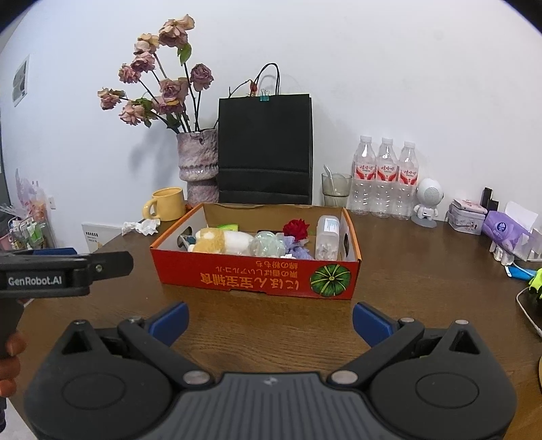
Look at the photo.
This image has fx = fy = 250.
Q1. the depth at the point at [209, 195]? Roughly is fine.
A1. around 736 mm

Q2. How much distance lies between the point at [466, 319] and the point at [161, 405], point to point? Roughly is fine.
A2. around 428 mm

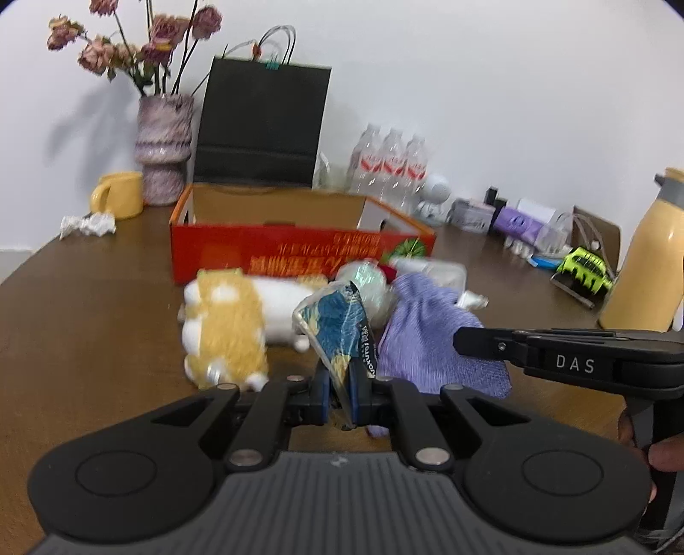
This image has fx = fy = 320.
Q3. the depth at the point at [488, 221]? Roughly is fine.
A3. around 852 mm

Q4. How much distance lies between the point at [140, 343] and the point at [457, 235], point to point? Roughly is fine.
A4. around 724 mm

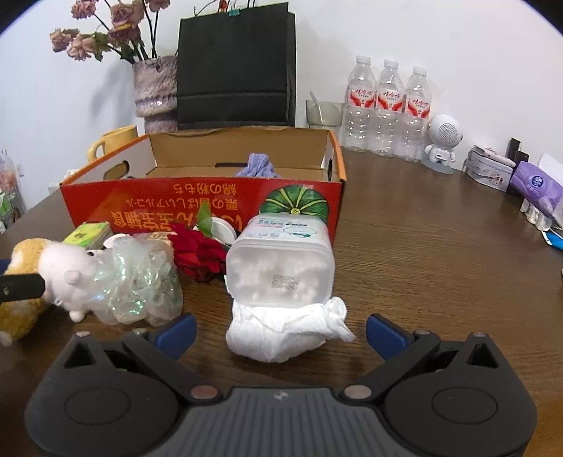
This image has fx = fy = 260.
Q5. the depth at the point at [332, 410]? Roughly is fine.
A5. around 49 mm

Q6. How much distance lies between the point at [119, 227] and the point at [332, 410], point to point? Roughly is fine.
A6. around 287 mm

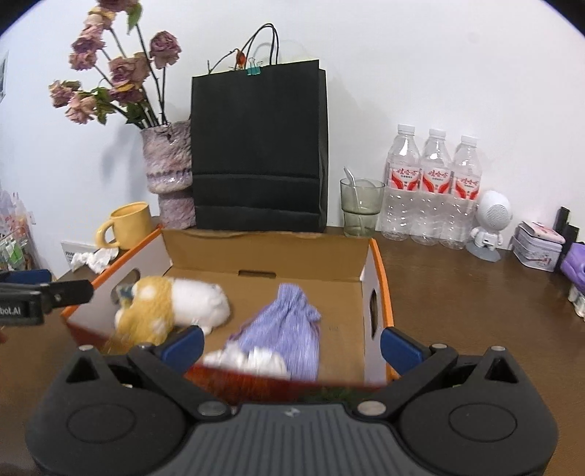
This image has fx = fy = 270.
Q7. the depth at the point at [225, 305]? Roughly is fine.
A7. around 298 mm

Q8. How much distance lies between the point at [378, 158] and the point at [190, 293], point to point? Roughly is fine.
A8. around 424 mm

